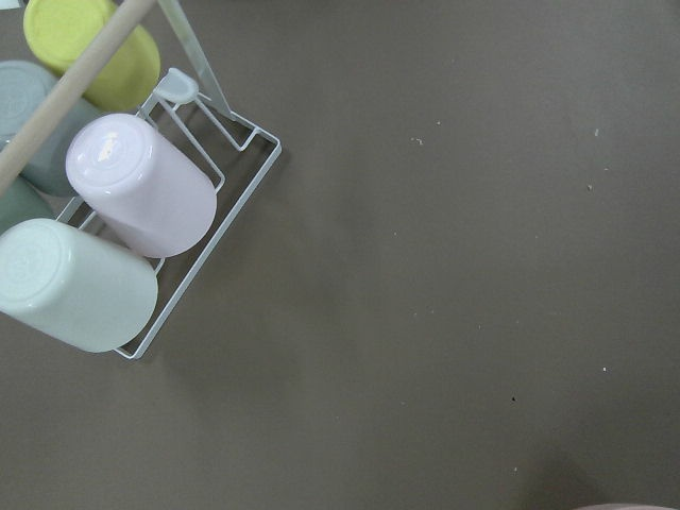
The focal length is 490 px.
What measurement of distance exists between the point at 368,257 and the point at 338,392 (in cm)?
11.7

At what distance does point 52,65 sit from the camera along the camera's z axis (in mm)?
309

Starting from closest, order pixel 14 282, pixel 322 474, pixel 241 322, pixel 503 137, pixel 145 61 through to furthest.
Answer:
pixel 14 282
pixel 145 61
pixel 322 474
pixel 241 322
pixel 503 137

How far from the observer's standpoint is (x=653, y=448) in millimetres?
397

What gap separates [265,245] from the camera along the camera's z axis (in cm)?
43.6

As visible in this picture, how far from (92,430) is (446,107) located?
41.7 cm

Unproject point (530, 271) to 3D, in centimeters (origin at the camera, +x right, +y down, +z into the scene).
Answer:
(16.5, 1.2, 42.9)

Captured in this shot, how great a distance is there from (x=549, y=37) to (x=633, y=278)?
0.243m

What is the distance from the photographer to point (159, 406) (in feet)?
1.336

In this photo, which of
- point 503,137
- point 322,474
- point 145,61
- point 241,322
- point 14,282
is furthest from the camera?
point 503,137

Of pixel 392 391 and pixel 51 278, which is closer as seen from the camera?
pixel 51 278

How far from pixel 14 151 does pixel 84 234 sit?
5.9 centimetres

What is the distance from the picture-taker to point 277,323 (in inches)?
16.58

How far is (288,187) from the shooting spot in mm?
447

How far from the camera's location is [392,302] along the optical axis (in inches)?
16.69

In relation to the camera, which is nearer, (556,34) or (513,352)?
(513,352)

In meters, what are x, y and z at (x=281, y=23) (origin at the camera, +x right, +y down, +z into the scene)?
(-0.058, -0.229, 0.484)

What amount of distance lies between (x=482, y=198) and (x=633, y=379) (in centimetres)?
19.6

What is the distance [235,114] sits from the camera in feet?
1.494

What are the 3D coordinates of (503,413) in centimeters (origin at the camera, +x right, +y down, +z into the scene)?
(13.3, 12.7, 40.3)

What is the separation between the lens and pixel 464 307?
423 millimetres

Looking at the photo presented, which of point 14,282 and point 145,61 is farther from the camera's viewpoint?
point 145,61

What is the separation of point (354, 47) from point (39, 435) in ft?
1.447
